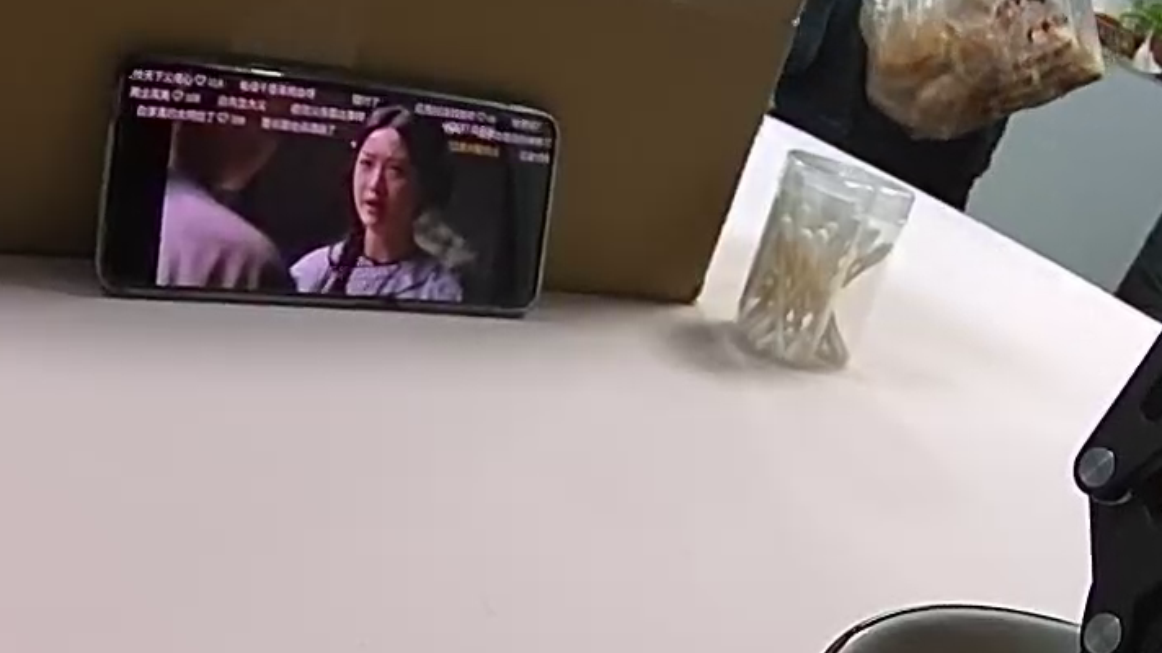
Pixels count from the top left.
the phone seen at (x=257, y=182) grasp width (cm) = 7.5
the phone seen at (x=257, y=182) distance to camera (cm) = 36.7
